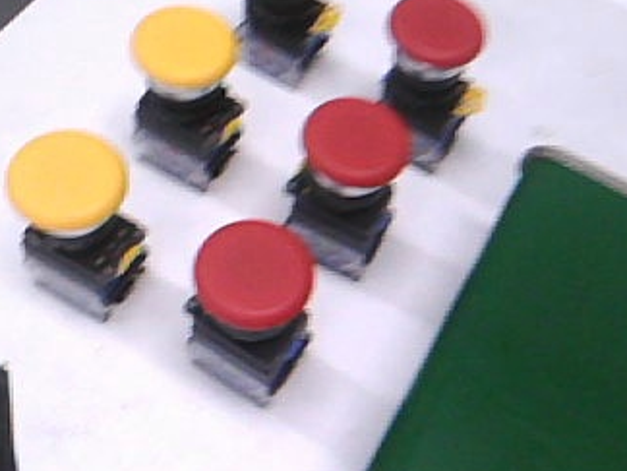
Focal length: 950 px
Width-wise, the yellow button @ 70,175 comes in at four centimetres.
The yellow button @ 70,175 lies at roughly thirty-one centimetres from the camera.
